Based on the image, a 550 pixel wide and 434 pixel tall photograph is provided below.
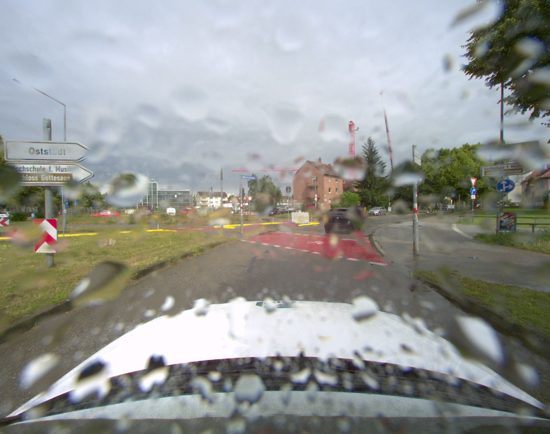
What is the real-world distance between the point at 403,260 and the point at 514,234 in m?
6.94

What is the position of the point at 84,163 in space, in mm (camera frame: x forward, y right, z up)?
(5744, -4566, 1268)

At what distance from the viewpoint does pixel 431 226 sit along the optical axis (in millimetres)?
17994

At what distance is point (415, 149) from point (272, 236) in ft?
26.1

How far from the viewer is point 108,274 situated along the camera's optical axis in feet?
16.3

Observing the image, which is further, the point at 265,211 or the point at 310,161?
the point at 265,211

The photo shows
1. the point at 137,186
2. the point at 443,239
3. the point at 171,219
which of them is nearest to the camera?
the point at 137,186

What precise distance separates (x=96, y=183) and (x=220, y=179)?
10.7 meters

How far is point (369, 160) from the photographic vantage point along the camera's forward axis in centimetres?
6097

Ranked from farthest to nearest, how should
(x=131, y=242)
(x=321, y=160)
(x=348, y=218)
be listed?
(x=321, y=160) > (x=348, y=218) > (x=131, y=242)

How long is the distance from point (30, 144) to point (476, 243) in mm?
14122

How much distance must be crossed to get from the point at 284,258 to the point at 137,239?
729cm

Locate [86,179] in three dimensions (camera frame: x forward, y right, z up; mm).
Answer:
(5575, -4386, 871)

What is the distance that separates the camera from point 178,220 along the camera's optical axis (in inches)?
983

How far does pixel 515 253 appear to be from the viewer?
7581mm

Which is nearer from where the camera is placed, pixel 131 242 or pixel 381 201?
pixel 131 242

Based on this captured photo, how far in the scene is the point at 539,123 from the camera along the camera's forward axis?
300 centimetres

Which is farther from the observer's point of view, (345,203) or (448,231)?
(345,203)

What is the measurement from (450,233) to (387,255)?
8214 mm

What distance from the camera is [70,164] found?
5513 mm

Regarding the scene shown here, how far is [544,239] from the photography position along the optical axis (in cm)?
893

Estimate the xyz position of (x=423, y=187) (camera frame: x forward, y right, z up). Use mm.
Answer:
(61163, 37119, 7361)

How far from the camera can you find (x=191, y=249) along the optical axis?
810 centimetres
